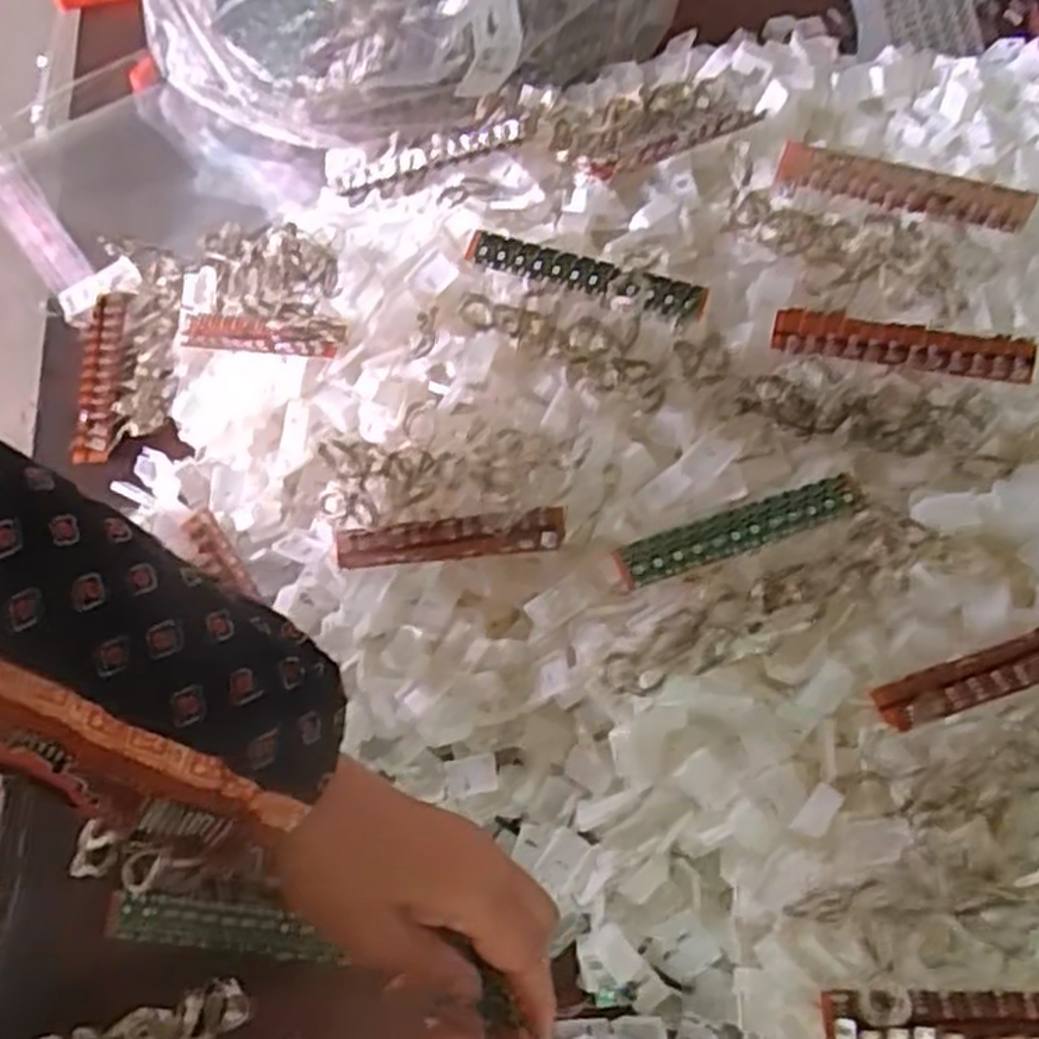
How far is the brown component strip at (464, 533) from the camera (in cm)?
48.8
